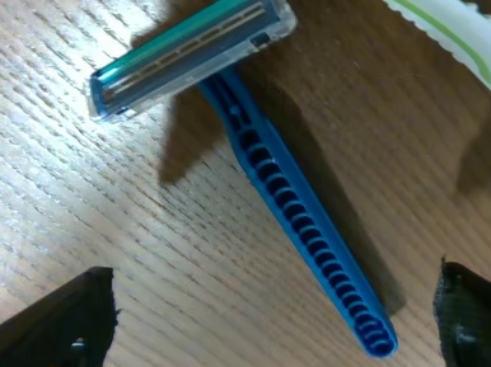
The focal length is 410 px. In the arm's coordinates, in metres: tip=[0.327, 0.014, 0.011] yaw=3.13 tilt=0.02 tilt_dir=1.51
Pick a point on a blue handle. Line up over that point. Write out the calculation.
Blue handle: pixel (267, 163)
Spot straight below the gripper: (262, 221)
Error right in the picture ≈ 0.001 m
Error up in the picture ≈ 0.024 m
Picture right, in the arm's axes = (cos(yaw), sin(yaw)) = (cos(3.13), sin(3.13)) = (-1.000, 0.012)
Picture up, in the arm's axes = (-sin(yaw), cos(yaw)) = (-0.012, -1.000)
Move = error right × picture right + error up × picture up = 0.001 × (-1.000, 0.012) + 0.024 × (-0.012, -1.000) = (-0.001, -0.024) m
New position = tip + move = (0.327, 0.014) + (-0.001, -0.024) = (0.326, -0.010) m
Distance to move = √((-0.001)² + (-0.024)²) = 0.024 m
Lined up to begin with (within 0.02 m)? 0.024 ≥ 0.02, so no
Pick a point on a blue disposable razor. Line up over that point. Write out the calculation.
Blue disposable razor: pixel (188, 57)
Spot straight below the gripper: (262, 221)
Error right in the picture ≈ -0.015 m
Error up in the picture ≈ 0.052 m
Picture right, in the arm's axes = (cos(yaw), sin(yaw)) = (cos(3.13), sin(3.13)) = (-1.000, 0.012)
Picture up, in the arm's axes = (-sin(yaw), cos(yaw)) = (-0.012, -1.000)
Move = error right × picture right + error up × picture up = -0.015 × (-1.000, 0.012) + 0.052 × (-0.012, -1.000) = (0.014, -0.052) m
New position = tip + move = (0.327, 0.014) + (0.014, -0.052) = (0.341, -0.038) m
Distance to move = √(0.014² + (-0.052)²) = 0.054 m
Lined up to begin with (within 0.02 m)? 0.054 ≥ 0.02, so no
